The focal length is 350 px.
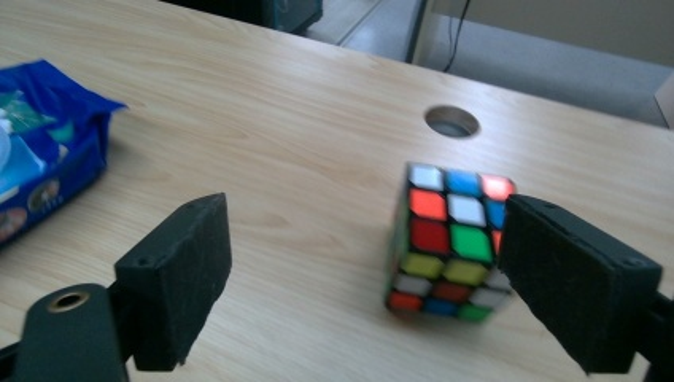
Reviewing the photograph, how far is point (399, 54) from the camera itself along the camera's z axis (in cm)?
175.2

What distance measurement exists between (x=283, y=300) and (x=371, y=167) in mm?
120

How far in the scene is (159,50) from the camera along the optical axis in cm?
35.8

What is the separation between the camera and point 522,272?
8.4 cm

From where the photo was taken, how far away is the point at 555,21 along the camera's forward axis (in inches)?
47.78

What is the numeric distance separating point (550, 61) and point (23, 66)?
7.193 ft

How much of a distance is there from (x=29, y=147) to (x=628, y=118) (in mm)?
2108

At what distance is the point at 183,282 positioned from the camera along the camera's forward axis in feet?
0.223

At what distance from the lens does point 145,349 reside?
0.064 meters

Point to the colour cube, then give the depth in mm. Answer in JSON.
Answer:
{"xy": [450, 242], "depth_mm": 151}

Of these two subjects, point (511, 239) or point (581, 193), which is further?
point (581, 193)

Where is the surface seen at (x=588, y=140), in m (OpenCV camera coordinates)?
(0.225, -0.044, 0.305)

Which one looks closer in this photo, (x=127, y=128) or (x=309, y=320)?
(x=309, y=320)

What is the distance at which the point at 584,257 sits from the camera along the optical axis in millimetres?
66

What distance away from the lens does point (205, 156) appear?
256 mm

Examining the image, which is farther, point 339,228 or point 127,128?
point 127,128

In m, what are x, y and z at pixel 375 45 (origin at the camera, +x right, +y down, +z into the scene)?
(0.210, -0.762, 1.808)

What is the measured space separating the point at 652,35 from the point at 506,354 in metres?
1.499
